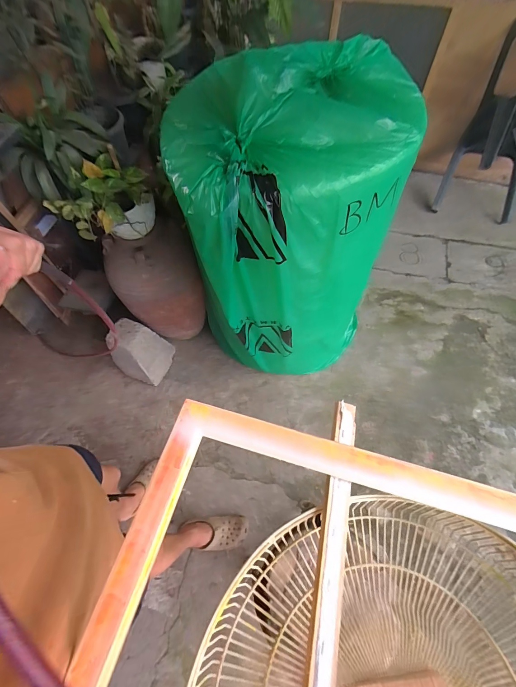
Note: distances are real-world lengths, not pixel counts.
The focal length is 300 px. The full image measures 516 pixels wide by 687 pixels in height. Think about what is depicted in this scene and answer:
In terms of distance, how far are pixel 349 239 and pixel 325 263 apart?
3.03 inches

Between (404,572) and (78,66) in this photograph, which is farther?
(78,66)

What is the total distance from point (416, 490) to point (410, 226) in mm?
1808

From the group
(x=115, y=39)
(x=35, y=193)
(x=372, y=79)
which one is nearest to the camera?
(x=372, y=79)

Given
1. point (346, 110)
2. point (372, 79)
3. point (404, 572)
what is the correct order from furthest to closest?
point (372, 79) → point (346, 110) → point (404, 572)

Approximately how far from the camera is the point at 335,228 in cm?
65.9

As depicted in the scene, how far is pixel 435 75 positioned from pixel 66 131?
6.767ft

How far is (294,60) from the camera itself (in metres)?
0.698

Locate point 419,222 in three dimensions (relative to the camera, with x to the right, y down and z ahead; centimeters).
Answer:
(96.0, -71.6, 179.8)

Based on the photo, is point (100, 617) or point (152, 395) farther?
point (152, 395)

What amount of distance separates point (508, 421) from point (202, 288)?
1405mm

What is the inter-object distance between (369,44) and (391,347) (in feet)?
3.649

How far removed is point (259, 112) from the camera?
64.0 cm

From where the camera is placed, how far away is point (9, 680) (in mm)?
222

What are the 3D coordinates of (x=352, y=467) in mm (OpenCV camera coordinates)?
(111, 147, 357)

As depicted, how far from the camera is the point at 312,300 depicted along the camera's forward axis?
2.905 ft

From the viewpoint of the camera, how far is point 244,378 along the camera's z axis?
140.7 centimetres

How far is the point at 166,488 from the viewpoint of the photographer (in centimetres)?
34.5

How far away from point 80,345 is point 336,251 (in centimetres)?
133.2

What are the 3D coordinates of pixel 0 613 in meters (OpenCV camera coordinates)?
(-0.156, 0.163, 0.184)

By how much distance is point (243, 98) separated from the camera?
68.1cm

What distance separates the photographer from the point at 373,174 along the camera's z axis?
0.606m

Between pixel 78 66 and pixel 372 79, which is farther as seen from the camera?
pixel 78 66
